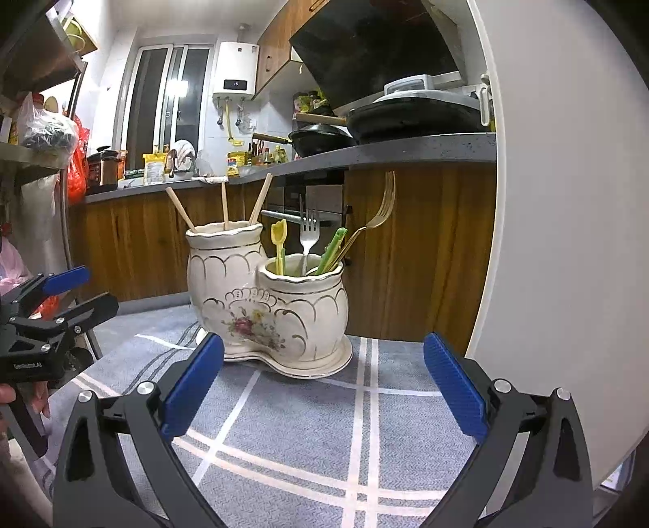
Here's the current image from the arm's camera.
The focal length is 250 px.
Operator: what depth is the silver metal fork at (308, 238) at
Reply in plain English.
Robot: The silver metal fork at (308, 238) is at a depth of 28.6cm.
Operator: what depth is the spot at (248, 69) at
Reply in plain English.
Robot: The spot at (248, 69) is at a depth of 152.6cm.
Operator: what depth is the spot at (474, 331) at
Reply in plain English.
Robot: The spot at (474, 331) is at a depth of 25.5cm.
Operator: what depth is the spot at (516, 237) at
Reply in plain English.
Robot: The spot at (516, 237) is at a depth of 19.2cm.
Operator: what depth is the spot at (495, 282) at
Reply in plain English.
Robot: The spot at (495, 282) is at a depth of 22.1cm.
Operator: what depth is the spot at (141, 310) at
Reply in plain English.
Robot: The spot at (141, 310) is at a depth of 131.8cm.
